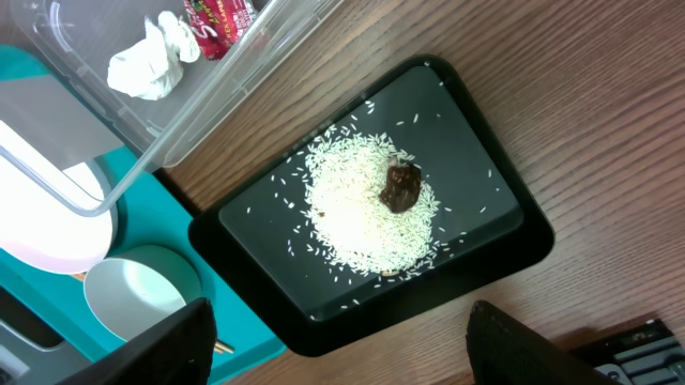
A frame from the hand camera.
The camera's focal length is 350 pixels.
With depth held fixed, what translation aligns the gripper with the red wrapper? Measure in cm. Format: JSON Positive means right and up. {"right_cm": -9.0, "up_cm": 8.2}
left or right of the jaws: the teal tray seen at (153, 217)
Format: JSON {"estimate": "left"}
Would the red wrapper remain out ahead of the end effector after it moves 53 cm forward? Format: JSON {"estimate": false}
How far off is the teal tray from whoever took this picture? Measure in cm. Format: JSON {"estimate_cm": 36.8}
